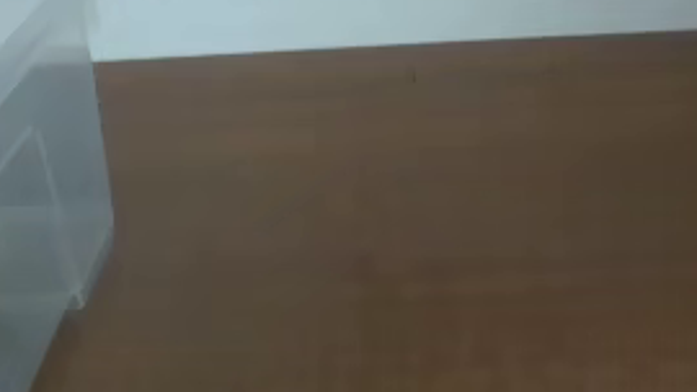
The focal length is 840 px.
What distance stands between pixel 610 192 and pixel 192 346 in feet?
0.73

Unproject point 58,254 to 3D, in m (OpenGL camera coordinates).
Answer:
(-0.126, -0.025, -0.379)

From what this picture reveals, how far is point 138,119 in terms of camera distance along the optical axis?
544 mm

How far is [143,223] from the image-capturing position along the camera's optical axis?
0.45m

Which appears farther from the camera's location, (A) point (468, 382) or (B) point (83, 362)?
(B) point (83, 362)

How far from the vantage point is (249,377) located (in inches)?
13.57

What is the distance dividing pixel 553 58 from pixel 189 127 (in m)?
0.26

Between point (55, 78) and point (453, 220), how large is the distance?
19.8 centimetres

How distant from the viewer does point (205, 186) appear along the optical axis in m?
0.47

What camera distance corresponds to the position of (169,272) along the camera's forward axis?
407 millimetres

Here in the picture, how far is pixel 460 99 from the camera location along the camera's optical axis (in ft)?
1.76

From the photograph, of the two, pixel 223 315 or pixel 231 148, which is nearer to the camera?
pixel 223 315

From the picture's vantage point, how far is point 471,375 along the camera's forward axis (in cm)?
33.4

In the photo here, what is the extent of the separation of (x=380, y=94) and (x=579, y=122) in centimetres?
13.2

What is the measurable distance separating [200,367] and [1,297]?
0.268 ft

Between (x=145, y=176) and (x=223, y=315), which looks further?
(x=145, y=176)

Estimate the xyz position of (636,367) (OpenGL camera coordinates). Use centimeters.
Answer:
(11.4, -6.8, -32.9)

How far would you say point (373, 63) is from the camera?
1.945 ft

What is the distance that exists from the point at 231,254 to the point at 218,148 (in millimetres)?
110

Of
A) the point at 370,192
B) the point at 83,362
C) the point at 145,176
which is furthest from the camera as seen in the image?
the point at 145,176

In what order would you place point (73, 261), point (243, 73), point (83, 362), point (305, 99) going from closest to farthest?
point (83, 362)
point (73, 261)
point (305, 99)
point (243, 73)

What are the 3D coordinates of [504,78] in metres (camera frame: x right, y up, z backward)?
(0.106, 0.080, -0.557)

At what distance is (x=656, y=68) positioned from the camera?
1.810ft
